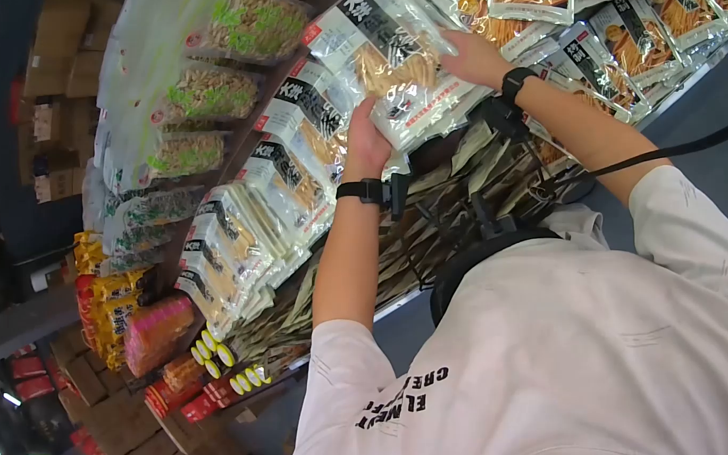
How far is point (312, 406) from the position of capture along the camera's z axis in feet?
0.95

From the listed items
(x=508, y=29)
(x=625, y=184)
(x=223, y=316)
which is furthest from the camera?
(x=223, y=316)

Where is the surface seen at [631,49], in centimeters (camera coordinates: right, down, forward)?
(51.0, -35.9, 40.9)

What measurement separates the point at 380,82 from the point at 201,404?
194.7 centimetres

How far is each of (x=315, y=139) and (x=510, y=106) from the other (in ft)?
1.33

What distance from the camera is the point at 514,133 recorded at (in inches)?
14.48

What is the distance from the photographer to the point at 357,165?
18.44 inches

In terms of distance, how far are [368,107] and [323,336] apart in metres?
0.34

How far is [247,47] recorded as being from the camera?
0.48 m

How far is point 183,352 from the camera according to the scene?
4.673 feet

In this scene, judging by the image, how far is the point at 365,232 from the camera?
437mm

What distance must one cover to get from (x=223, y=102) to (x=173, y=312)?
0.88 metres

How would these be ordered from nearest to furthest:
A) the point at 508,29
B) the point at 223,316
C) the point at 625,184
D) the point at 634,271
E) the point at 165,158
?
the point at 634,271
the point at 625,184
the point at 508,29
the point at 165,158
the point at 223,316

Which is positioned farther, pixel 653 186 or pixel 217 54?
pixel 217 54

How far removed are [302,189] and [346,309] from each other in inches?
17.17

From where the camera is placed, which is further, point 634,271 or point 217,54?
point 217,54

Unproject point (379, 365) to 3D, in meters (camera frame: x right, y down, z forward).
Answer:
(0.013, 0.151, 0.336)

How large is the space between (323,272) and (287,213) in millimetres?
430

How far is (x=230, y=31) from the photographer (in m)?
0.43

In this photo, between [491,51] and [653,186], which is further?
[491,51]

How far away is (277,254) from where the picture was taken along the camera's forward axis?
2.630ft

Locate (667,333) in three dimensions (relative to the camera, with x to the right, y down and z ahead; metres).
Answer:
(0.186, 0.071, 0.131)

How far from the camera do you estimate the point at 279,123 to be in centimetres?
67.1
